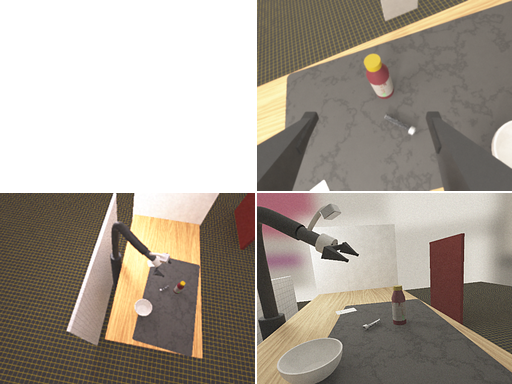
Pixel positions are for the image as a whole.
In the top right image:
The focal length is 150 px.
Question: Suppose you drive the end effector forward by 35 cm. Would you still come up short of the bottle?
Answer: No

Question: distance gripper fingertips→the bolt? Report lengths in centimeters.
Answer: ~22 cm

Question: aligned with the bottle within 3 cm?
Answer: No

